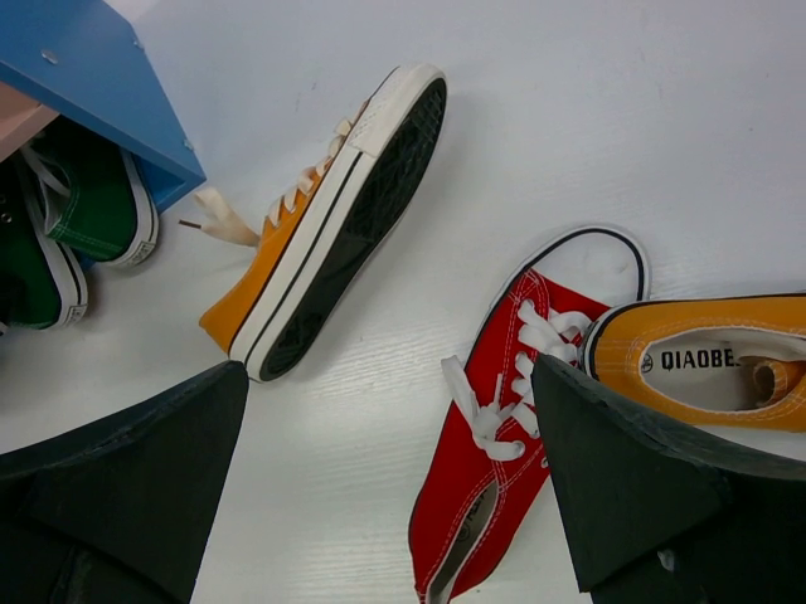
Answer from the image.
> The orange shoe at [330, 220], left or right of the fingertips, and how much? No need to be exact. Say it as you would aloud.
Forty millimetres to the left.
